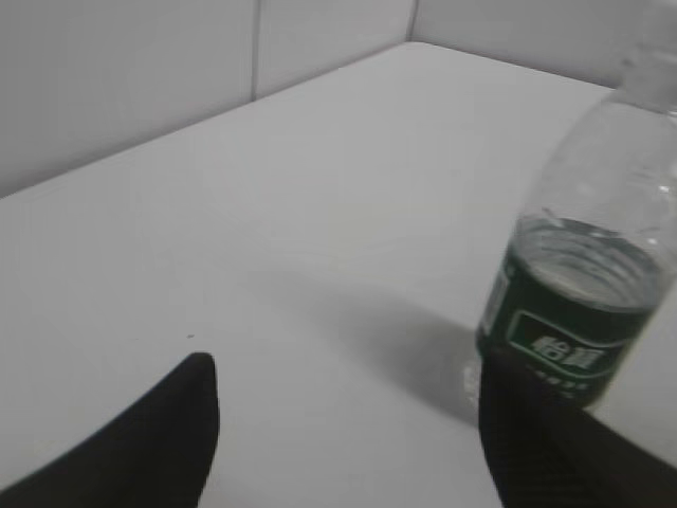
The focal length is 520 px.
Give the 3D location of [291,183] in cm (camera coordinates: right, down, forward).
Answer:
(-4.1, -4.5, 42.1)

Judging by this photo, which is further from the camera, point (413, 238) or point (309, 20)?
point (309, 20)

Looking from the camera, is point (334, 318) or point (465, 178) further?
point (465, 178)

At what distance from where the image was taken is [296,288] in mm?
318

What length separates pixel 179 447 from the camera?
8.4 cm

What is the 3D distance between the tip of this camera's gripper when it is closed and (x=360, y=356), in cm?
16.4

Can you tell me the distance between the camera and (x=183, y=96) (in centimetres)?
50.3

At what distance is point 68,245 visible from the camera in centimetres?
32.8

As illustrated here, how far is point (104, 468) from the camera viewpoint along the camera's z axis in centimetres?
7.4

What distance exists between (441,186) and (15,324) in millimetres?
326

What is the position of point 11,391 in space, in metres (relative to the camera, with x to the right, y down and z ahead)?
(-0.152, 0.070, 0.241)

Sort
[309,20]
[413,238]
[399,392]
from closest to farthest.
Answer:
[399,392], [413,238], [309,20]

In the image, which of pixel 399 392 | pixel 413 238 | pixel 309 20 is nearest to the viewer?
pixel 399 392

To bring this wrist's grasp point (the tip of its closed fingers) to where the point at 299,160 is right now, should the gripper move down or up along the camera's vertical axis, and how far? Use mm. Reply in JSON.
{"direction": "up", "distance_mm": 102}

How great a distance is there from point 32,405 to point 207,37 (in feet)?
1.243

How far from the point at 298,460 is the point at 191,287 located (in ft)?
0.420

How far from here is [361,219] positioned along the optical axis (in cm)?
39.2

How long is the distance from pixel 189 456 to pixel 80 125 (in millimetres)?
405

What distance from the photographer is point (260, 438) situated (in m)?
0.233

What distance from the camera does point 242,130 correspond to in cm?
48.6

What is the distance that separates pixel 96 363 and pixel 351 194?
0.229 metres

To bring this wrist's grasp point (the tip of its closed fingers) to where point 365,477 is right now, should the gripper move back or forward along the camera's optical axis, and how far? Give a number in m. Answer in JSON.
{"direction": "forward", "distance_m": 0.104}

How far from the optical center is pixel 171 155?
434 millimetres

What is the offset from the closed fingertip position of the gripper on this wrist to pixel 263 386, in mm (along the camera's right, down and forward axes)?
(-40, 40, 135)

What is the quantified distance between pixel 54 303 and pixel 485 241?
0.287 metres

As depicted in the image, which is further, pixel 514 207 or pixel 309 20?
pixel 309 20

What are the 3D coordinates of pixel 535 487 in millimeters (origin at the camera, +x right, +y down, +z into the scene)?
(28, 36, 77)
